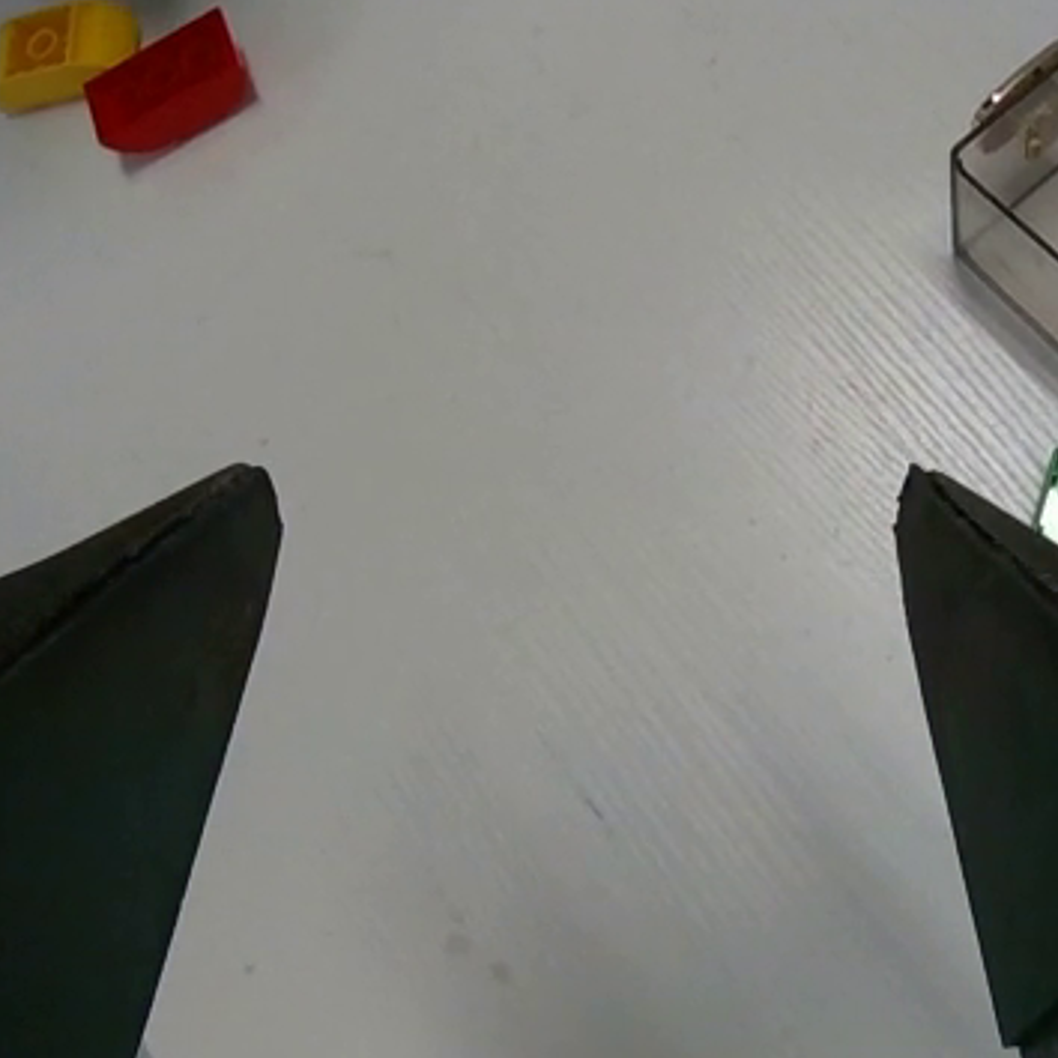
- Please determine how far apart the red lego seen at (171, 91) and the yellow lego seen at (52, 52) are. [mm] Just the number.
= 70
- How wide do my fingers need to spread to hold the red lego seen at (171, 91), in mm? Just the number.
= 36
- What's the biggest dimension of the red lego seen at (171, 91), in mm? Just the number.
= 64
